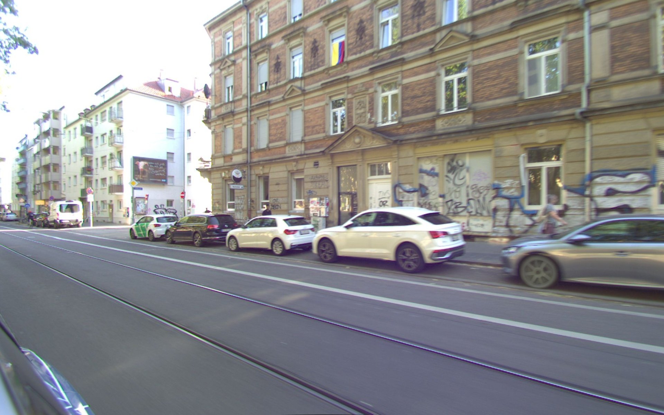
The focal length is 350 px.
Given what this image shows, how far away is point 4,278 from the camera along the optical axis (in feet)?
26.0

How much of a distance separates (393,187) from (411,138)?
234 centimetres

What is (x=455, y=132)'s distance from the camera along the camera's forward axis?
1404 cm

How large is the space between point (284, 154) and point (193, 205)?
75.7 feet

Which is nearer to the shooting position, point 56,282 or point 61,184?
point 56,282

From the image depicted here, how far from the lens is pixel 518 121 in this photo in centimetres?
1279

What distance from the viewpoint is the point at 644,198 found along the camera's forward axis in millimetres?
10450

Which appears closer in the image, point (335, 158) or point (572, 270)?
point (572, 270)

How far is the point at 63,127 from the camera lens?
5558cm

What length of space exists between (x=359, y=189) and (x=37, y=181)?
68.7 metres

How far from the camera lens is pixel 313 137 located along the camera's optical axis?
1960 centimetres

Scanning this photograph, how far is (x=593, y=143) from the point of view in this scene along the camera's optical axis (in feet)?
37.3

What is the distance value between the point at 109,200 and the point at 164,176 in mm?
8065

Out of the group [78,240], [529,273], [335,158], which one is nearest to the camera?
[529,273]

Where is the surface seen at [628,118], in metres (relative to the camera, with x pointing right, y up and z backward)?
(9.37, 2.65, -10.72)

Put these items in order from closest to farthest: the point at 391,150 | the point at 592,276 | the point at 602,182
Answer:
1. the point at 592,276
2. the point at 602,182
3. the point at 391,150

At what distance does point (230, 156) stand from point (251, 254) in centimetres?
1320

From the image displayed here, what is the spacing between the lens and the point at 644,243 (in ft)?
19.7

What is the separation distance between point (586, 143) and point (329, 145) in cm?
1130

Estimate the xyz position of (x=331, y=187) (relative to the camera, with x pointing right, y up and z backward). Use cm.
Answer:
(24, 98, -1865)

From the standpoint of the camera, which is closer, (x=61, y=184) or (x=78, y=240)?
(x=78, y=240)

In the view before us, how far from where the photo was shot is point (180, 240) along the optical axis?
16.7m

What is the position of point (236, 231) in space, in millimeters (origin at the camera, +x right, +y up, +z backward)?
(-3625, -986, -13790)
